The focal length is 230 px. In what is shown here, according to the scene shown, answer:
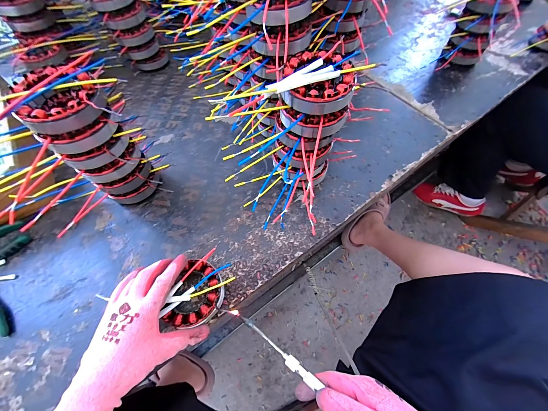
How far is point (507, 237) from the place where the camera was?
89.9 cm

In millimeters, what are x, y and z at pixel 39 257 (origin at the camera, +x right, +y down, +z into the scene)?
(-363, 80, 362)

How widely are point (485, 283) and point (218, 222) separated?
1.567 ft

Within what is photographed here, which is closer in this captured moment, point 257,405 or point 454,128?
point 454,128

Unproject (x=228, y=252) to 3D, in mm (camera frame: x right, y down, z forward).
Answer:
(-72, 73, 367)

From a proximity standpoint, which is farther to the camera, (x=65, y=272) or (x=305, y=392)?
(x=65, y=272)

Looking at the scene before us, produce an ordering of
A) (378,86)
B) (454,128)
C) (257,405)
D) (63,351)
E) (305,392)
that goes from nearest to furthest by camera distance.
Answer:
(305,392), (63,351), (454,128), (378,86), (257,405)

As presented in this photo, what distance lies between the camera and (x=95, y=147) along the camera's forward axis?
0.292m

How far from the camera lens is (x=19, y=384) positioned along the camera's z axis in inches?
11.25

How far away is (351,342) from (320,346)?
4.04 inches

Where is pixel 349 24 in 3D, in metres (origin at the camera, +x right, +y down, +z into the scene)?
(0.133, -0.317, 0.411)

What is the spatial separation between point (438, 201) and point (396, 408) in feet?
3.120

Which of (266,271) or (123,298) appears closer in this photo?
(123,298)

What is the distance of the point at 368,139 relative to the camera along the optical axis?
473 mm

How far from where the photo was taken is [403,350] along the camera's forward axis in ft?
1.449

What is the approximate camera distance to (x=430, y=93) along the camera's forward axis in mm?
537

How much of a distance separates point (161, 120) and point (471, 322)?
0.705 m

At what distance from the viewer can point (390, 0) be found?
0.784 m

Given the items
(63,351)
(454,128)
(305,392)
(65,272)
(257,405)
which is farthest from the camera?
(257,405)

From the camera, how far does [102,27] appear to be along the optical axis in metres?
0.509

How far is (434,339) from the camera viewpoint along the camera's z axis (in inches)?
16.65

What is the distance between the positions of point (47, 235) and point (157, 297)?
259mm

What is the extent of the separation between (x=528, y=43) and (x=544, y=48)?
0.128 feet
